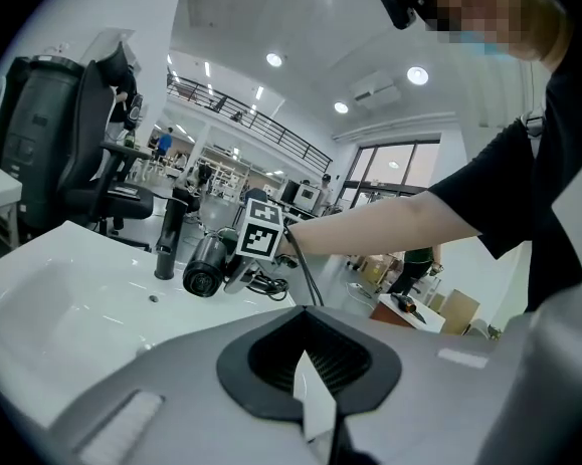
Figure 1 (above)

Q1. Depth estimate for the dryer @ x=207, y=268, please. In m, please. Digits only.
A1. 0.24

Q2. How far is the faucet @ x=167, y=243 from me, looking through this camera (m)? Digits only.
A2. 0.23

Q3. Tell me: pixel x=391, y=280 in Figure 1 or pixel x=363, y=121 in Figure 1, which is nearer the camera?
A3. pixel x=391, y=280 in Figure 1

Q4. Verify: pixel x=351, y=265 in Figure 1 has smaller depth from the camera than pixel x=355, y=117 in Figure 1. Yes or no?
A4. Yes.

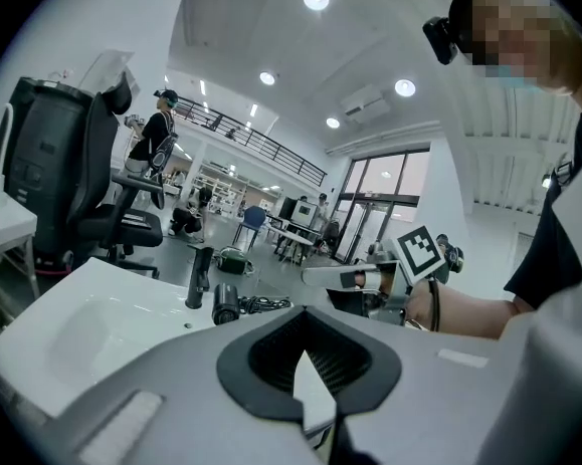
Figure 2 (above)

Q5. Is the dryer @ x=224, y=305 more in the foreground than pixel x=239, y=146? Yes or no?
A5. Yes.

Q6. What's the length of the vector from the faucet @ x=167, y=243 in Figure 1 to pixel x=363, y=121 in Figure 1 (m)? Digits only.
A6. 6.46

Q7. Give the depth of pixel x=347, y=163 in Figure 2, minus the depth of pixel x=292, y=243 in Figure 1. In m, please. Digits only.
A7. 5.28

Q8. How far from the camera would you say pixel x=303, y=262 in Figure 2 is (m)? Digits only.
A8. 3.31

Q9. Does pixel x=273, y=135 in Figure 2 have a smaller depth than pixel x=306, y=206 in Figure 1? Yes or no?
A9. No.

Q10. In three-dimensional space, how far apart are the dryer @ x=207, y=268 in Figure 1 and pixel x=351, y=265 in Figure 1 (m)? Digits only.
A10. 3.60

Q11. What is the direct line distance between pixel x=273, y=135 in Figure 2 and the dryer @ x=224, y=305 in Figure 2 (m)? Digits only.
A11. 6.12

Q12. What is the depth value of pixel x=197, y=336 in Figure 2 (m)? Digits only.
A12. 0.06

